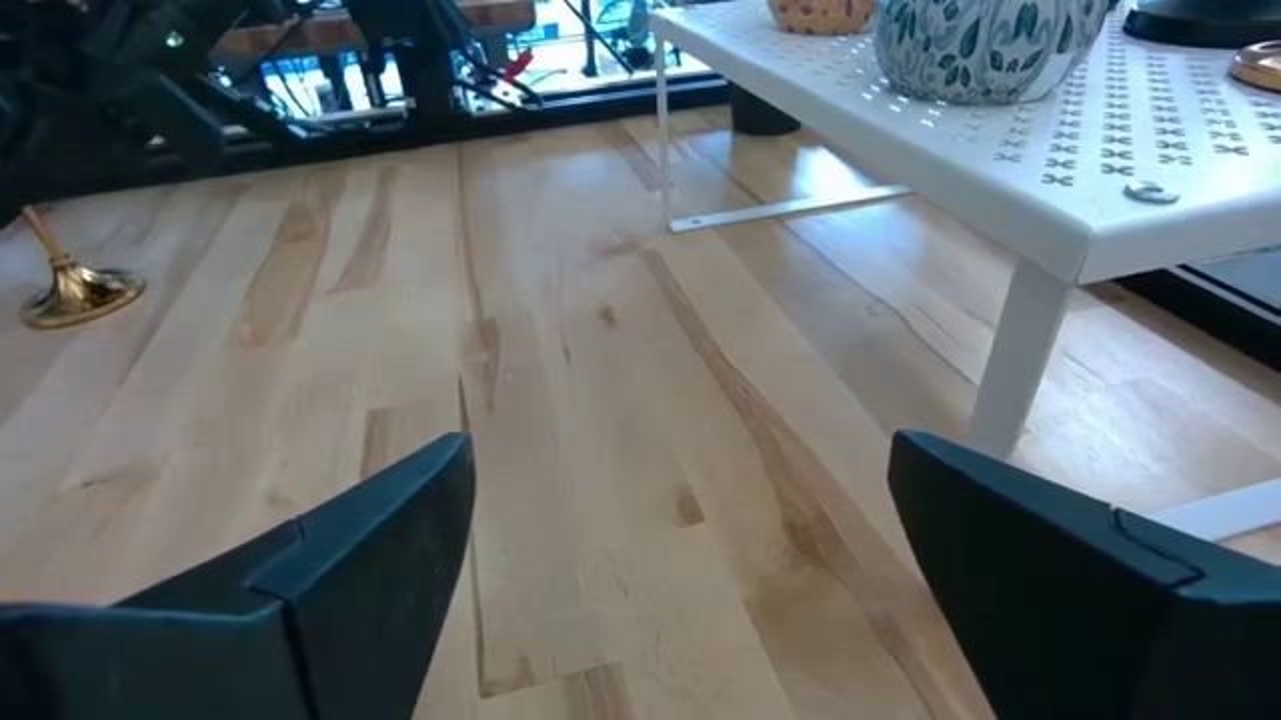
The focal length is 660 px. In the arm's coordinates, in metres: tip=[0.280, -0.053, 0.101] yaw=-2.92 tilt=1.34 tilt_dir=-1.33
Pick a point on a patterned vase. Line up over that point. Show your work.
Patterned vase: at (967, 51)
Spot straight below the gripper: below the picture
Gap right in the picture ≈ 0.087 m
Gap up in the picture ≈ 0.118 m
Picture right, in the arm's axes = (cos(yaw), sin(yaw)) = (cos(-2.92), sin(-2.92)) = (-0.976, -0.220)
Picture up, in the arm's axes = (-sin(yaw), cos(yaw)) = (0.220, -0.976)
Move = gap right · picture right + gap up · picture up = 0.087 · (-0.976, -0.220) + 0.118 · (0.220, -0.976) = (-0.059, -0.134) m
Target = tip + move = (0.280, -0.053) + (-0.059, -0.134) = (0.221, -0.187) m
Length of the move = √((-0.059)² + (-0.134)²) = 0.146 m
Lined up to begin with (within 0.02 m)? 0.146 ≥ 0.02, so no
